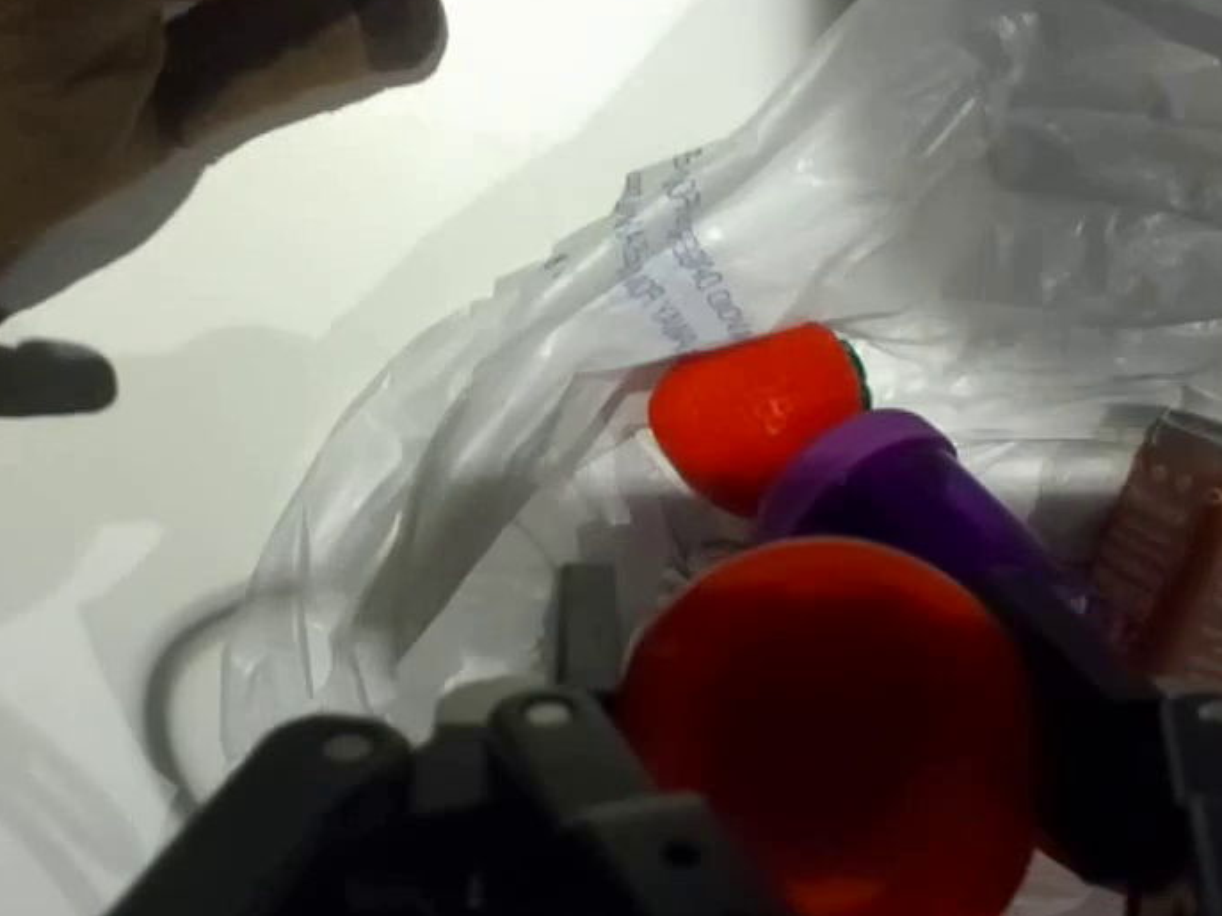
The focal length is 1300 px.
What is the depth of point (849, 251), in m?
0.274
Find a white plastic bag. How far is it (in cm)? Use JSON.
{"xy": [1077, 178], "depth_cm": 27.8}
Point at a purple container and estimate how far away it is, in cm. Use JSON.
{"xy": [854, 495], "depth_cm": 25.3}
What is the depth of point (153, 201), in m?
0.307
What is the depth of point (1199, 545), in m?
0.278
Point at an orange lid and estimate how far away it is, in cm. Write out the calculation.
Pixel: (822, 703)
Edges: (696, 582), (1021, 877)
Span in pixels = √((1021 - 696)² + (877 - 582)²) = 439 px
Real span ≈ 4.8 cm
Distance from the camera = focal length · real span / span in pixels = 1300 · 4.8 / 439 = 14.2 cm
